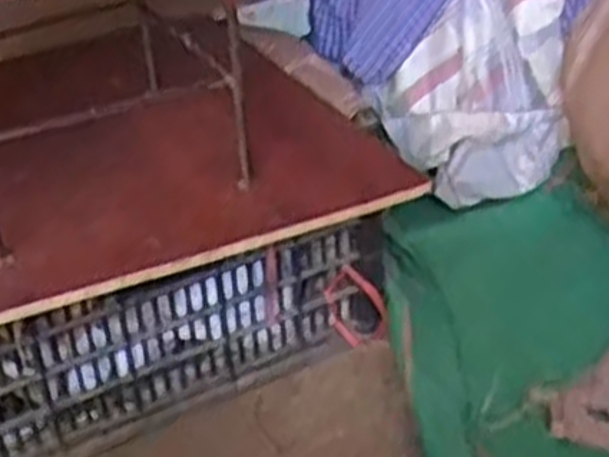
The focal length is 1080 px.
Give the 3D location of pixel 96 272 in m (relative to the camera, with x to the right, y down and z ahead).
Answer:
(-0.166, 0.035, 0.863)

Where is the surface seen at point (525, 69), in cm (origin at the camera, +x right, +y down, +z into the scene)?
(29.8, -21.5, 144.5)

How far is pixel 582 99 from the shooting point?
4.609 feet

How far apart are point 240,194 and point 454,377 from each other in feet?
1.16

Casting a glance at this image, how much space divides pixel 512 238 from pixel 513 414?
0.37 m

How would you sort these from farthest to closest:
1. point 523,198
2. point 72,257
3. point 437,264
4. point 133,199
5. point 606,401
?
point 523,198 > point 437,264 > point 606,401 > point 133,199 > point 72,257

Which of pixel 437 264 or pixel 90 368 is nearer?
pixel 90 368

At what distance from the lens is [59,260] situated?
0.87 metres

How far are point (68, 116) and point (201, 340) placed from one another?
0.889ft

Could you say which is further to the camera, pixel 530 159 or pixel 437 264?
pixel 530 159

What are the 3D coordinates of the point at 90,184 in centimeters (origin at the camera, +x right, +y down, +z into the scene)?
(-20.8, -4.3, 105.5)

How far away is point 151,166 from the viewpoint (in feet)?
3.48

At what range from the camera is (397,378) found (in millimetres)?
1149

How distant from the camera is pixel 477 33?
1373 mm

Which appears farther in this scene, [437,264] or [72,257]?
[437,264]

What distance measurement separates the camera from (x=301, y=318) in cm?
120.5

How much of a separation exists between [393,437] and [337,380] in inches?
5.18

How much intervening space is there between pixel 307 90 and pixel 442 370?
33.9 cm

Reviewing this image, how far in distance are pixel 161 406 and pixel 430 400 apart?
0.930 ft

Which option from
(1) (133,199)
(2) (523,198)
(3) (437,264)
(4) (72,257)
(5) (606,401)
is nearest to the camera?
(4) (72,257)

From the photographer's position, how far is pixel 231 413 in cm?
115.8

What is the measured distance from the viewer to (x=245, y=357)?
1.18m

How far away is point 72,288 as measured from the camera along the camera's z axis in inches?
33.73
